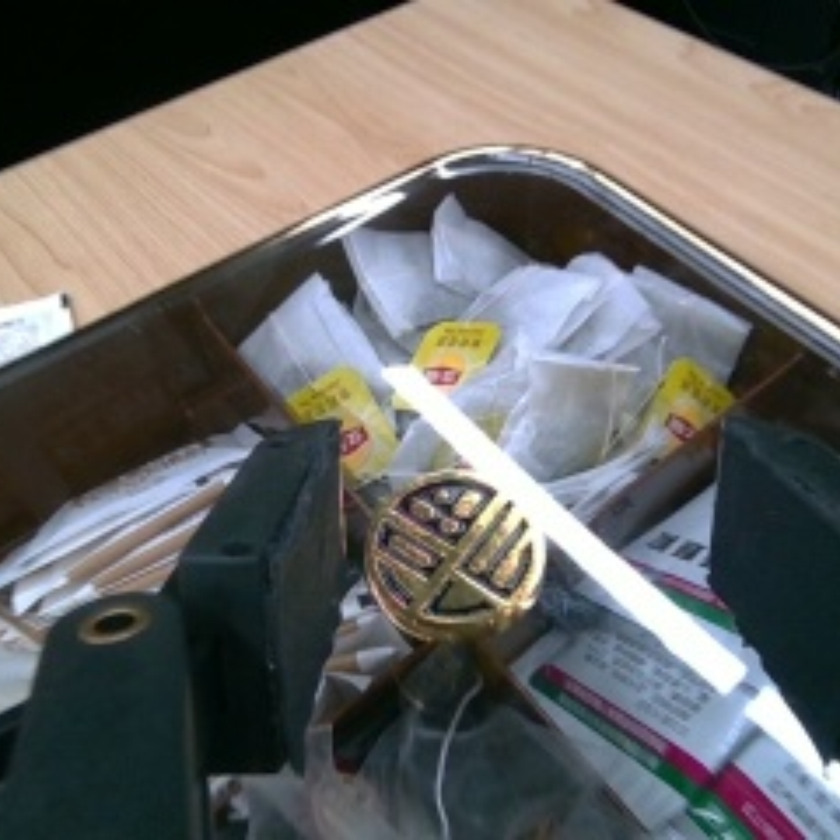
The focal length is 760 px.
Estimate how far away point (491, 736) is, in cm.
14.4
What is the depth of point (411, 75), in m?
0.405
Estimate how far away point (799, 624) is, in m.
0.082
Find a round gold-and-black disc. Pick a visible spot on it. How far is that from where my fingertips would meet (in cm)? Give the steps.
Where the fingertips would meet: at (524, 464), depth ~ 11.2 cm
Round gold-and-black disc: at (456, 551), depth ~ 13.8 cm
Ahead = object depth - fingertip depth = 13.8 - 11.2 = 2.6 cm
Right of the fingertips ~ -1.0 cm
Down from the fingertips ~ 1.7 cm
Straight-line distance = sqrt(ahead**2 + right**2 + down**2) = sqrt(2.6**2 + (-1.0)**2 + 1.7**2) = 3.3 cm
